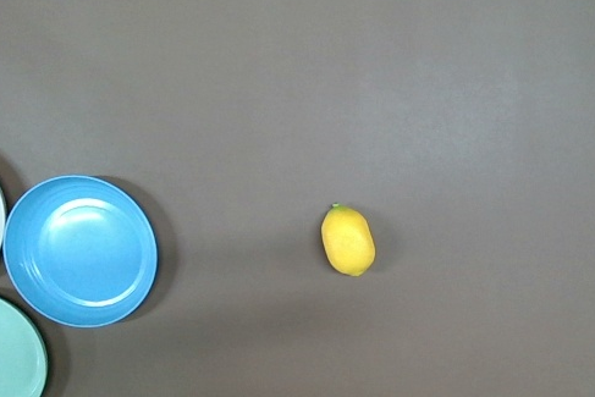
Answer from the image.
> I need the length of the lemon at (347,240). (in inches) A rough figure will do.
4 inches
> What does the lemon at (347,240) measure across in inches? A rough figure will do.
2 inches
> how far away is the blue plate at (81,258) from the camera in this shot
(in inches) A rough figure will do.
25 inches
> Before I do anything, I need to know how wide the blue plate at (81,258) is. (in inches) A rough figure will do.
8 inches
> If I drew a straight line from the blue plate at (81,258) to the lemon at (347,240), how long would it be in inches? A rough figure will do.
14 inches
